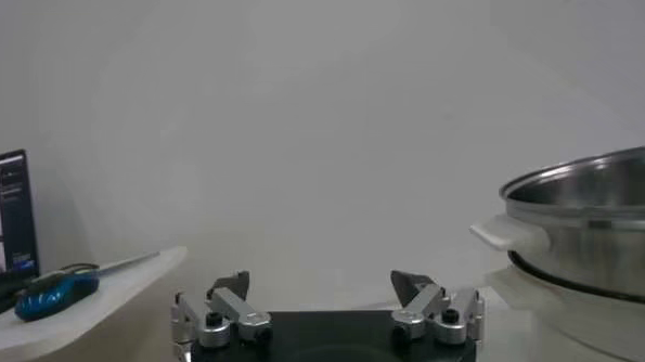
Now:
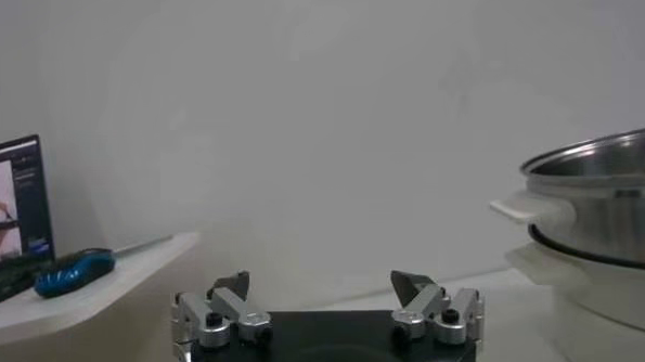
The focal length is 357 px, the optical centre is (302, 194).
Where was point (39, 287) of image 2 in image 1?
[20, 310]
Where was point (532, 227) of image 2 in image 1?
[512, 251]
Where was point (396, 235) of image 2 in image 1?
[383, 251]
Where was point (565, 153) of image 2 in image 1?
[542, 175]
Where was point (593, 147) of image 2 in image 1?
[568, 170]
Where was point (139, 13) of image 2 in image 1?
[128, 29]
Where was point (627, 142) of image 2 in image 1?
[600, 165]
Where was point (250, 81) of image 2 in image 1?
[239, 98]
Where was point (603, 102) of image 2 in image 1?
[583, 122]
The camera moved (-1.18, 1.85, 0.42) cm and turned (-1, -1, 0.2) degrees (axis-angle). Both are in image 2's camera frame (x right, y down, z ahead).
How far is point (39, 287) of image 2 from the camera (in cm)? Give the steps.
Match in image 1: (20, 310)
Lens distortion: small
With the camera's turn undone = (20, 310) rotated by (1, 1, -0.2) degrees = (32, 303)
Disparity in y = 303 - 287 = 16 px
Pixels from centre = 303 - 194 = 109 px
Depth = (focal length * move down - pixels from centre * move ahead) / disparity = (357 * 1.85 - 109 * 0.42) / 16 = (660.45 - 45.78) / 16 = 614.67 / 16 = 38.4 cm
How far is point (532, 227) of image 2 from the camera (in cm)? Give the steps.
Match in image 1: (512, 251)
Lens distortion: small
With the camera's turn undone = (512, 251) rotated by (1, 1, -0.2) degrees = (520, 244)
Disparity in y = 244 - 227 = 17 px
Pixels from centre = 244 - 194 = 50 px
Depth = (focal length * move down - pixels from centre * move ahead) / disparity = (357 * 1.85 - 50 * 0.42) / 17 = (660.45 - 21) / 17 = 639.45 / 17 = 37.6 cm
